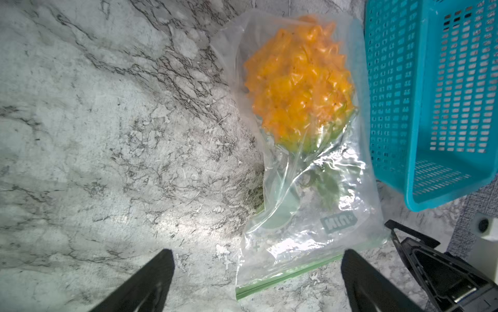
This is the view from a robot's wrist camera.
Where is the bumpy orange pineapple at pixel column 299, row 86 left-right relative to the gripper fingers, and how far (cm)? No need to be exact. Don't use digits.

Four centimetres to the right

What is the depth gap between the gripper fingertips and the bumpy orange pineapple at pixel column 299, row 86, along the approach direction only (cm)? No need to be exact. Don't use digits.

Eleven centimetres

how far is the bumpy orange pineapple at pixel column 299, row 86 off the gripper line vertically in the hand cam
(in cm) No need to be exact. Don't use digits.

Seven centimetres up

